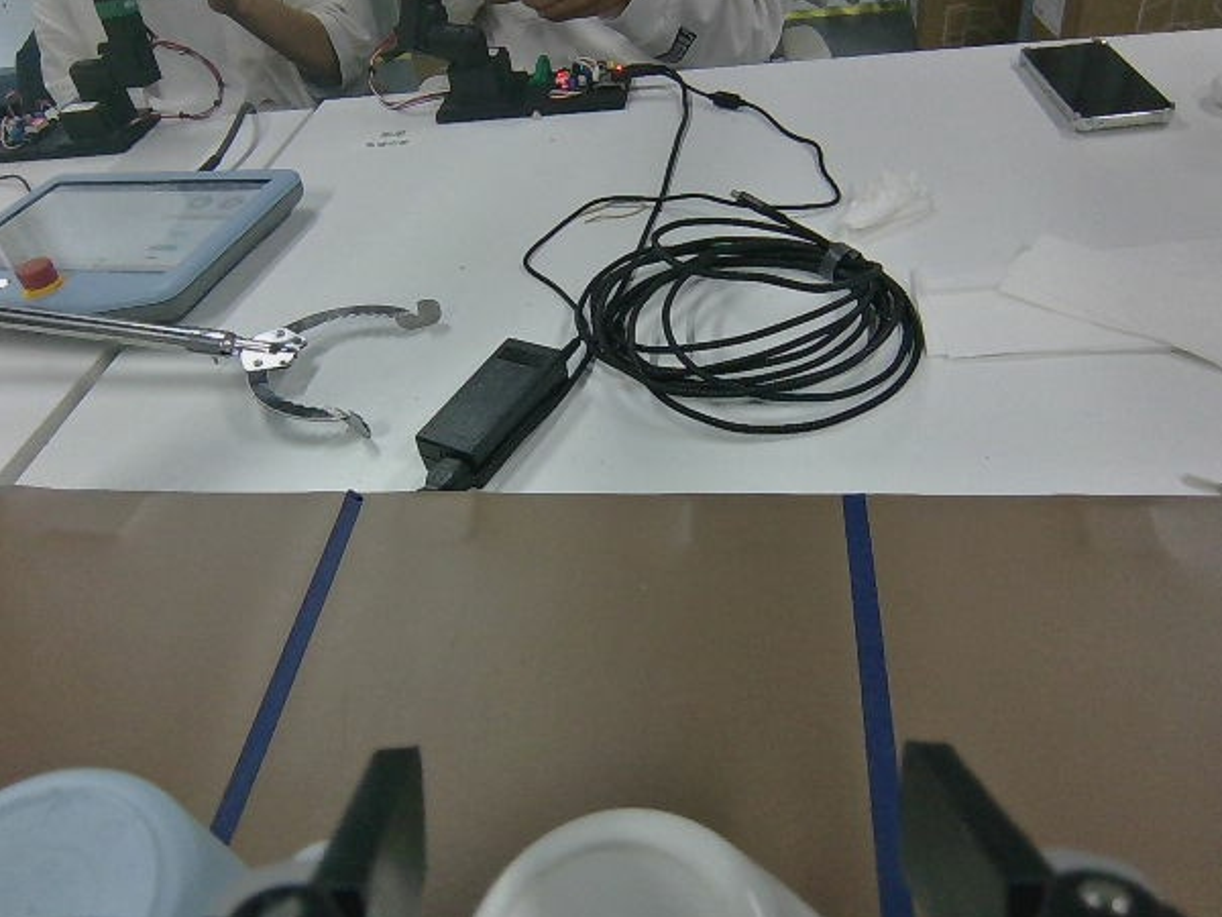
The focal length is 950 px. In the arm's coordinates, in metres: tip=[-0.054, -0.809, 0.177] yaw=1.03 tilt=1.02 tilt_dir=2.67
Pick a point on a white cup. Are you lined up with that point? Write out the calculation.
White cup: pixel (650, 869)
Going straight down, the gripper lands at: (676, 891)
Gap right in the image ≈ -0.005 m
Gap up in the image ≈ 0.004 m
Image right, in the arm's axes = (cos(yaw), sin(yaw)) = (cos(1.03), sin(1.03)) = (0.515, 0.857)
Image up, in the arm's axes = (-sin(yaw), cos(yaw)) = (-0.857, 0.515)
Move = gap right * image right + gap up * image up = -0.005 * (0.515, 0.857) + 0.004 * (-0.857, 0.515) = (-0.006, -0.002) m
Target = tip + move = (-0.054, -0.809) + (-0.006, -0.002) = (-0.060, -0.811) m
Distance to move = sqrt((-0.006)^2 + (-0.002)^2) = 0.006 m
Lined up (within 0.02 m)? 0.006 < 0.02, so yes
